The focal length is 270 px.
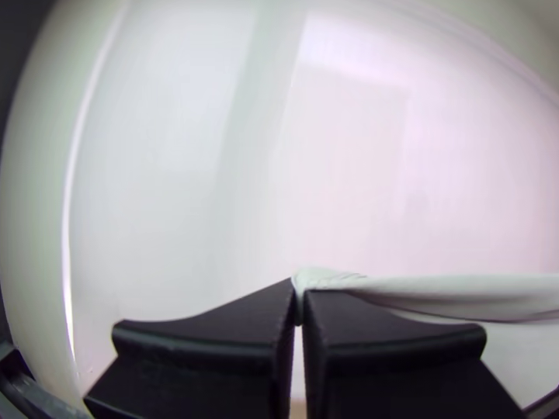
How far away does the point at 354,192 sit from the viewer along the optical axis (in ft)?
2.019

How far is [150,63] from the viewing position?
619 millimetres

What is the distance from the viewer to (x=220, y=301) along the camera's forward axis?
0.639 m

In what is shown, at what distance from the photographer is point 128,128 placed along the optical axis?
0.630m

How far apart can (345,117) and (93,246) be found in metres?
0.784

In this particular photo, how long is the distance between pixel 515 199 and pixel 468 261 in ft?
0.888

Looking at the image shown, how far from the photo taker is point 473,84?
0.577m

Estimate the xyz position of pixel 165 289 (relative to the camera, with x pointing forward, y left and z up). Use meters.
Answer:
(0.644, 0.303, -0.208)

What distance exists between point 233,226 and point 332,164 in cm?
27.4

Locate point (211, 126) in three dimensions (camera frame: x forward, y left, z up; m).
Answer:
(0.619, 0.167, 0.203)

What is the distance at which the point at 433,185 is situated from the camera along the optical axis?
0.606m

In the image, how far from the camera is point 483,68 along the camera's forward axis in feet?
1.868

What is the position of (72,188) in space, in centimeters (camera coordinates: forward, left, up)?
(65.0, 64.7, 6.8)

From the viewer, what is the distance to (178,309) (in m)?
0.644

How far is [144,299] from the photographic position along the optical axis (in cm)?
64.8

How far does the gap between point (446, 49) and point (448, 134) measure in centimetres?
28.1

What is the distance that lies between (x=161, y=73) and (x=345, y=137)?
525mm

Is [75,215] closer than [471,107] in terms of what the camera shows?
No

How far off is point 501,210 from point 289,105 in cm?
68.9
